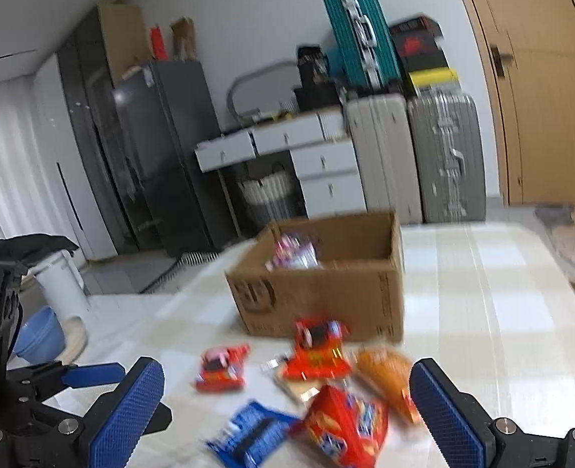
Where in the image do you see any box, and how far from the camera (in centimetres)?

<323, 281>, 34.3 centimeters

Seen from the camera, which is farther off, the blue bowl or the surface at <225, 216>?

That would be the surface at <225, 216>.

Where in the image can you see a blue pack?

<248, 438>

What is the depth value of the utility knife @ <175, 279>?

I don't see the utility knife anywhere in the frame.

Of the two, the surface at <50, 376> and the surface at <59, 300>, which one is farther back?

I'd go with the surface at <59, 300>.

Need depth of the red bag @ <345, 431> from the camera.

I'd estimate 20.0 centimeters.

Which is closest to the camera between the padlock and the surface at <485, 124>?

No padlock in view, so I can't say.

